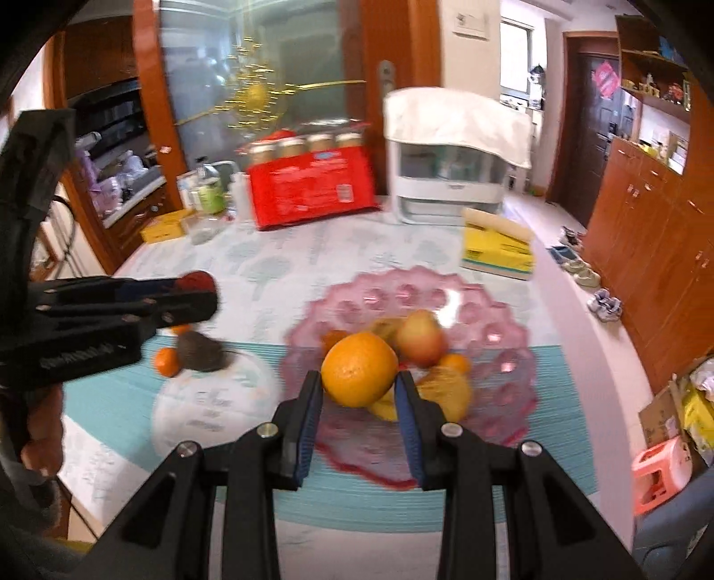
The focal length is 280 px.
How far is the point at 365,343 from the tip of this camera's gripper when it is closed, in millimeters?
26

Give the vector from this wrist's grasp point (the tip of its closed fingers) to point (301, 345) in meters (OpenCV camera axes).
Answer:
(-0.064, 0.006, 0.168)

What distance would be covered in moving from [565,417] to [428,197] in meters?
0.466

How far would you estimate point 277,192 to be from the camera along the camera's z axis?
1.828 feet

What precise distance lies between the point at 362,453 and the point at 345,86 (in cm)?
78.2

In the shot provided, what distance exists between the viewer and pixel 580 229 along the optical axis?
1.994 m

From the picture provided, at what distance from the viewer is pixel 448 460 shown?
68mm

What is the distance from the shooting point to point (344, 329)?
1.129ft

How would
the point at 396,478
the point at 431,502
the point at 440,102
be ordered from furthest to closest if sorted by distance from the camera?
the point at 440,102
the point at 431,502
the point at 396,478

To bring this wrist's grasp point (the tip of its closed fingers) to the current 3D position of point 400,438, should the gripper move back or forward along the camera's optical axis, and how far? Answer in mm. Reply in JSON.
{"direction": "forward", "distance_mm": 126}

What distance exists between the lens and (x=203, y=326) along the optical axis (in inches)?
16.08

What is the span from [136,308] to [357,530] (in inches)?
10.45

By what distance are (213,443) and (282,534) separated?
0.140 m

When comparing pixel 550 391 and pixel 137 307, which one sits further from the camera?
pixel 550 391

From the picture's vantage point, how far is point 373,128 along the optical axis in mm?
590

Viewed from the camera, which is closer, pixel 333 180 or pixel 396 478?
pixel 396 478

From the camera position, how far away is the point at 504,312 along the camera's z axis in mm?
303

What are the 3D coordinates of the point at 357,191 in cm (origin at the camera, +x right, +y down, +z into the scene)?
(-0.1, -26.7, 59.1)

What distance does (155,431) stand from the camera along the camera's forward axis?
27.4cm

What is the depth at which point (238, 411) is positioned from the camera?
305 millimetres

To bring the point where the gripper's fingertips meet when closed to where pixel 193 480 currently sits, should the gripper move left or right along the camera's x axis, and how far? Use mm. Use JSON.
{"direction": "left", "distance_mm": 46}

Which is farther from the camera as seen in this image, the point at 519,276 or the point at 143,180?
the point at 143,180

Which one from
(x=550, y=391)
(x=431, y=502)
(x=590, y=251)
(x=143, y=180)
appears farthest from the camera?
(x=590, y=251)

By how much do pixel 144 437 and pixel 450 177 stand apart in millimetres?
704

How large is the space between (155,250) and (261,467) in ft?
2.749

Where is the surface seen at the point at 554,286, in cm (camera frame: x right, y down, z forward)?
(37.6, -4.0, 42.2)

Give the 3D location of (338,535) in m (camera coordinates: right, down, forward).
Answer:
(-0.020, 0.227, 0.200)
